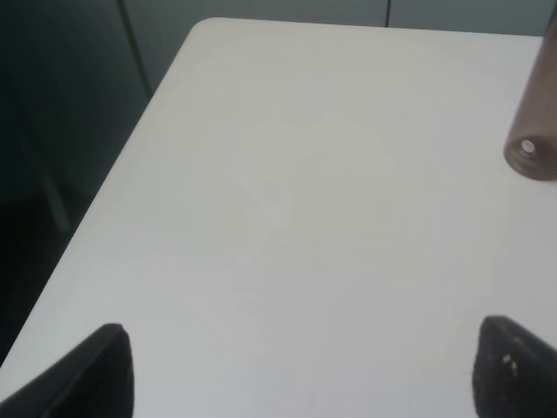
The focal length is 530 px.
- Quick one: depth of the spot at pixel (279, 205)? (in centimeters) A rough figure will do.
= 46
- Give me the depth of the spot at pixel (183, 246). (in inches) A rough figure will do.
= 17
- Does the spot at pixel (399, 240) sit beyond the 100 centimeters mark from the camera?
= no
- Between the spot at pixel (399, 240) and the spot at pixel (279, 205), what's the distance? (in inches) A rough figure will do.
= 4
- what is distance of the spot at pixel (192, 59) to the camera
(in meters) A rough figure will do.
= 0.61
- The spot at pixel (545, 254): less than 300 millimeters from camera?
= no
